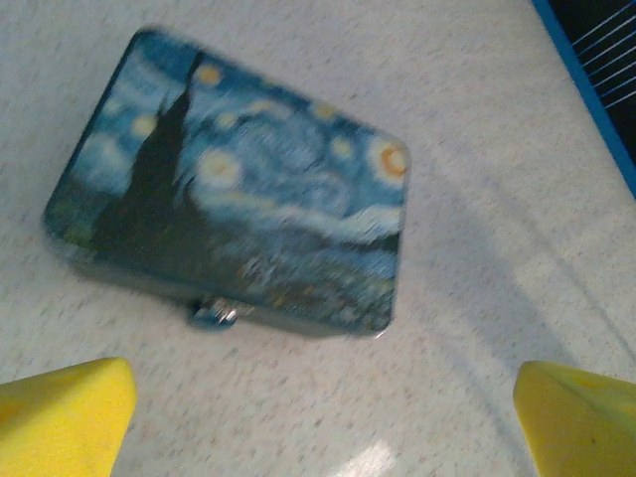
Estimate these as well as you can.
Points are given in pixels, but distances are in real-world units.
What distance is there between pixel (460, 295) and pixel (86, 462)? Tell me briefly. -> Roughly 0.314 meters.
Which one is more in the foreground, pixel (86, 462) or pixel (106, 160)? Tell me briefly. -> Pixel (86, 462), it seems.
Which of the two, pixel (46, 401) or pixel (460, 295), is further from the camera? Tell me briefly. -> Probably pixel (460, 295).
